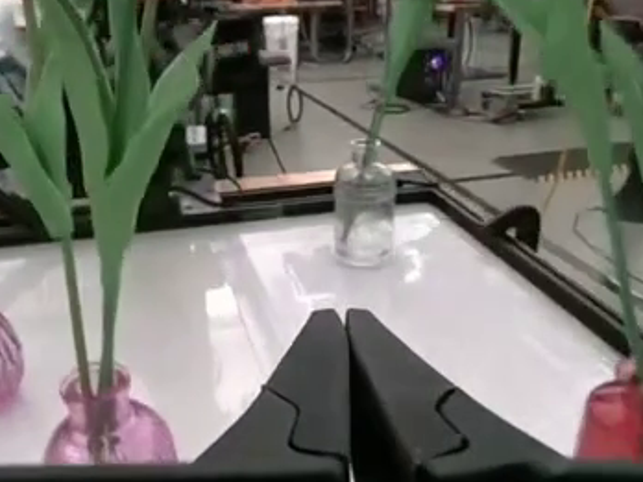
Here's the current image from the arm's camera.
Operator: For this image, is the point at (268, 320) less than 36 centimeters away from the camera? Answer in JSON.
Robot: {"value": false}
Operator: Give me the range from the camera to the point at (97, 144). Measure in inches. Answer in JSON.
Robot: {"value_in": 7.4}
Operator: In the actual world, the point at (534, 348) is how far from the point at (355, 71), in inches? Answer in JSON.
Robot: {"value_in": 183.4}
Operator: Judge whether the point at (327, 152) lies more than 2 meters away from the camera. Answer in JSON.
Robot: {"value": true}
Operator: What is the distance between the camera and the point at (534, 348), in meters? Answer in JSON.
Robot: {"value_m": 0.517}
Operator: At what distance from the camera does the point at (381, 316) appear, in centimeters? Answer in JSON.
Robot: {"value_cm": 56.1}
